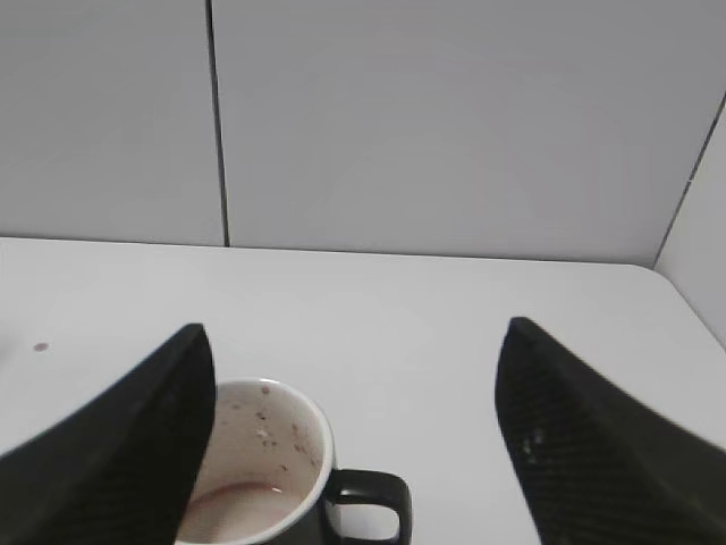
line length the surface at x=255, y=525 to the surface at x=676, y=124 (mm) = 424
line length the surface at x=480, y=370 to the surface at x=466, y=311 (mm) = 66
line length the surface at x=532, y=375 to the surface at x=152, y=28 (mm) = 404
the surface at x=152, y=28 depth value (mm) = 410
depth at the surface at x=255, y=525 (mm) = 271
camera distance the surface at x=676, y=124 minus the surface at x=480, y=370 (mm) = 66
